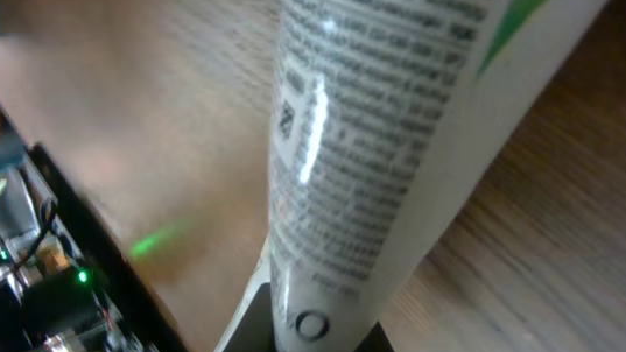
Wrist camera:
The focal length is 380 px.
I need the actual distance from point (525, 340) to point (64, 243), not the on-screen one. (in millimeters) Return JSON.
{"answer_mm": 463}
I need the actual distance from point (163, 9) to point (121, 241), not the on-screen one. (in millimeters) Return JSON.
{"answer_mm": 285}
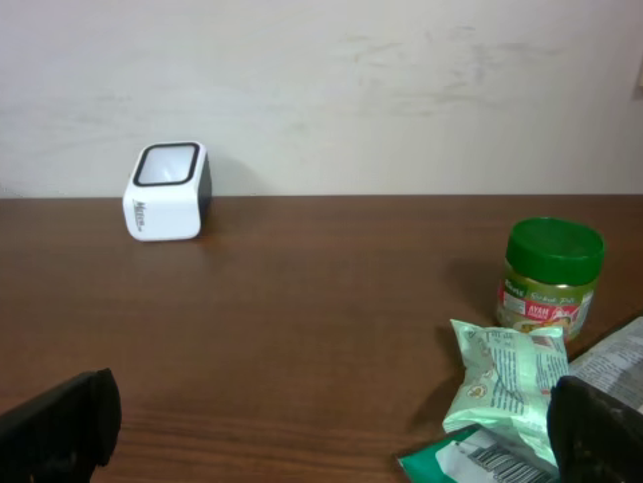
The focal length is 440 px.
I need the actual distance from point (433, 216) to point (492, 205), not the on-screen one. (in millimeters) Return JSON.
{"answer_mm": 87}
I need the actual distance from point (139, 337) to point (469, 177), not the on-screen one. (in millimeters) Return JSON.
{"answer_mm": 456}
